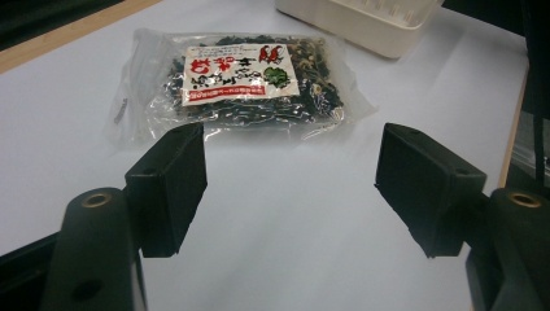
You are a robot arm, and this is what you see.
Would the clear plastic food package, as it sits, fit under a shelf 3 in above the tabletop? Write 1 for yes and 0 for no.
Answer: 1
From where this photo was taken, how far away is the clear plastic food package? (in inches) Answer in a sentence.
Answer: Seen from the camera, the clear plastic food package lies at a depth of 11.7 in.
